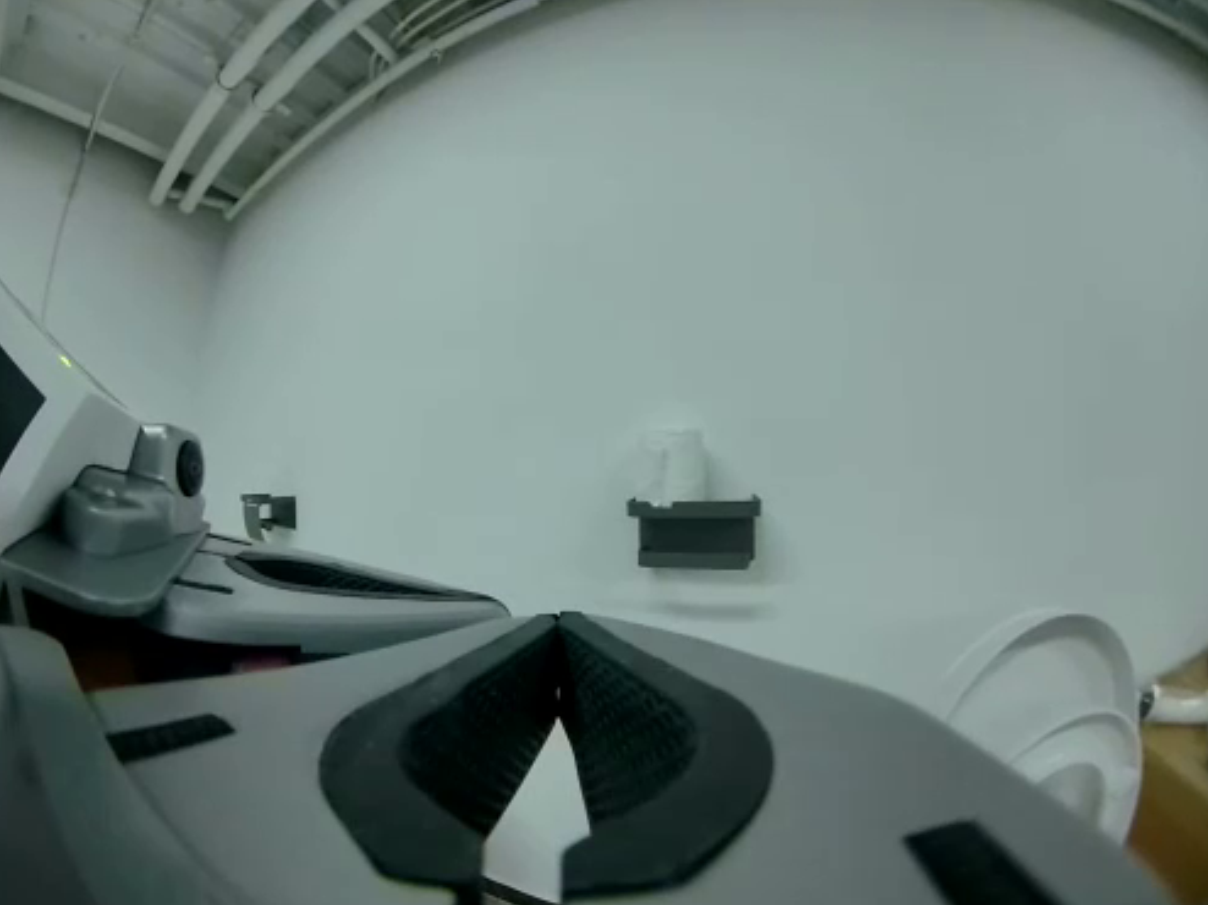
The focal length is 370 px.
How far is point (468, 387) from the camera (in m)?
0.72
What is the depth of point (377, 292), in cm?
88.7
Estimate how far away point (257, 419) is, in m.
1.11
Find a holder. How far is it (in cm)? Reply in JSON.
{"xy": [695, 529], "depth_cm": 51.9}
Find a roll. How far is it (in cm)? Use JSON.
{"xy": [681, 463], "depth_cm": 46.2}
